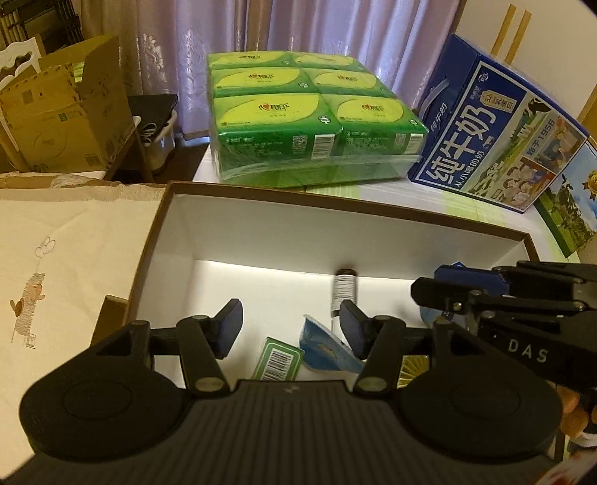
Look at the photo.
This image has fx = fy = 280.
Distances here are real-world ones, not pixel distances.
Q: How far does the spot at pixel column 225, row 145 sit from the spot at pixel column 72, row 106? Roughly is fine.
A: ~68 cm
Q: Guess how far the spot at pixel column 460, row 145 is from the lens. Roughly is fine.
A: ~32 cm
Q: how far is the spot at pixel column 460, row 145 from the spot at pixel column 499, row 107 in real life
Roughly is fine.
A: ~8 cm
